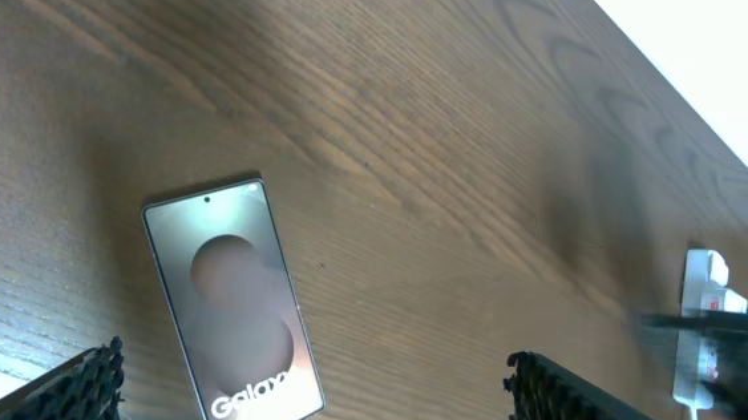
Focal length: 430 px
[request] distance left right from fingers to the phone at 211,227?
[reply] That's 2.7 inches left.
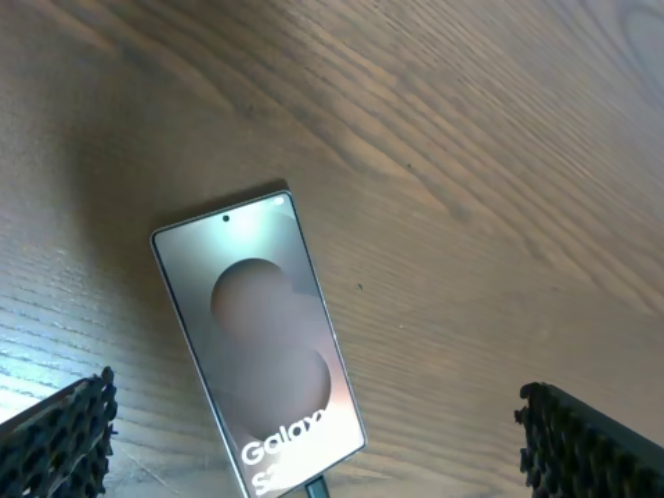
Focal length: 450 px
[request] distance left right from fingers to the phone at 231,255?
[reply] That's 2.0 inches left.
